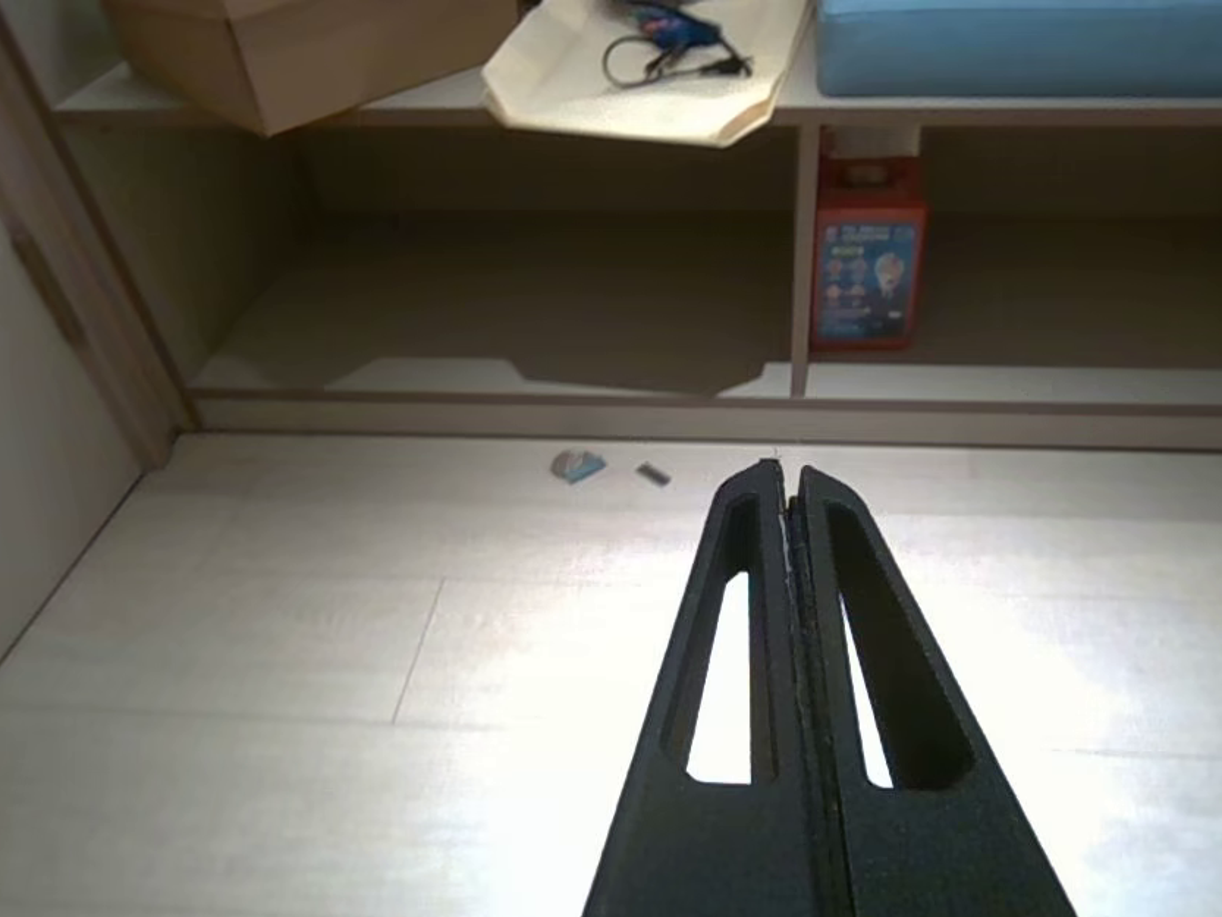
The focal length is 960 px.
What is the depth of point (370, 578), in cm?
106.3
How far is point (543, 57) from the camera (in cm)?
97.8
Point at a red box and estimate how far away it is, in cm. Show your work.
Position in the image: (872, 207)
Edge pixels: (865, 347), (873, 160)
Span in the image = √((873 − 865)² + (347 − 160)²) = 187 px
Real span ≈ 22.5 cm
Depth = focal length × real span ÷ span in the image = 960 × 22.5 ÷ 187 = 115.5 cm
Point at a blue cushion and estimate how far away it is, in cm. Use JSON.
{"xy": [898, 46], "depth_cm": 90.0}
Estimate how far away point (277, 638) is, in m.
1.004
